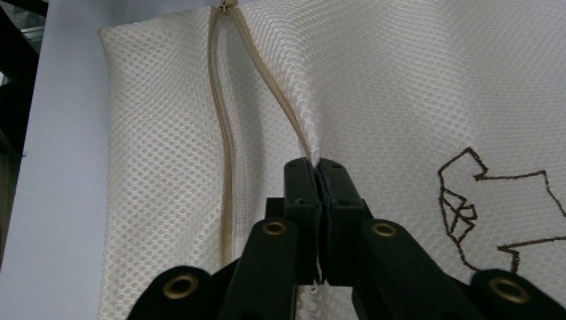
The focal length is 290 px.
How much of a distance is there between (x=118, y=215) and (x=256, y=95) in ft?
0.347

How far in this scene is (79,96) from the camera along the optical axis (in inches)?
8.24

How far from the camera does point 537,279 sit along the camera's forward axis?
13.8cm

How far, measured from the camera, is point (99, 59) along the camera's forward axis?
0.221 meters

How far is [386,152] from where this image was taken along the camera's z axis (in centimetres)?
17.2

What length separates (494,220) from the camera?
159mm

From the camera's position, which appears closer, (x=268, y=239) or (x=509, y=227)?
(x=268, y=239)

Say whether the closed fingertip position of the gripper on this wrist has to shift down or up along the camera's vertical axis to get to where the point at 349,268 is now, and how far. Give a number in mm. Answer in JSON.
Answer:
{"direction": "down", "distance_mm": 23}

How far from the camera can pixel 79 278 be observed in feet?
0.530

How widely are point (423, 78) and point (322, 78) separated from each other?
67mm

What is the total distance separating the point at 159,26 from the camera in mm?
194

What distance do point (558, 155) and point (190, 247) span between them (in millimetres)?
216

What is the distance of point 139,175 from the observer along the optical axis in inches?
6.56

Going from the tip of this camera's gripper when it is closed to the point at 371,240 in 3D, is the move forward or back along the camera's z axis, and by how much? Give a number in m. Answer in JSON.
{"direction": "back", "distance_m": 0.046}

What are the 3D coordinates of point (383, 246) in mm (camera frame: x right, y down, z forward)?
(22, 19, 64)

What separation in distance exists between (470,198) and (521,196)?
2.9 centimetres

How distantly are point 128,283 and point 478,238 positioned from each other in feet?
0.599

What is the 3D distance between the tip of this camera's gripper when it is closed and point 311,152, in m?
0.016

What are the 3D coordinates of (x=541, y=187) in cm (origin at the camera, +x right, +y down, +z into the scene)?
(14.8, 1.6, 16.4)

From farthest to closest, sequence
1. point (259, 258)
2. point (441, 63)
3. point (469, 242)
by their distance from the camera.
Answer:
point (441, 63) → point (469, 242) → point (259, 258)

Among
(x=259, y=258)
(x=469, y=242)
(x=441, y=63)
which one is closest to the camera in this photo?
(x=259, y=258)

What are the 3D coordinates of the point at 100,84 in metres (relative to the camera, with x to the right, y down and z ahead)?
(-0.134, -0.055, 0.212)

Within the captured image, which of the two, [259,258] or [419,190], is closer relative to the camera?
[259,258]

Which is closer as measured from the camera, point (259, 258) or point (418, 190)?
point (259, 258)

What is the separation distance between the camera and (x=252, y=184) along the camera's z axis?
16.8 cm

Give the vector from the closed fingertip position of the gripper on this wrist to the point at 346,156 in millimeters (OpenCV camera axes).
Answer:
(28, -8, 58)

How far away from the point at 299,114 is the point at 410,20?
12.3 cm
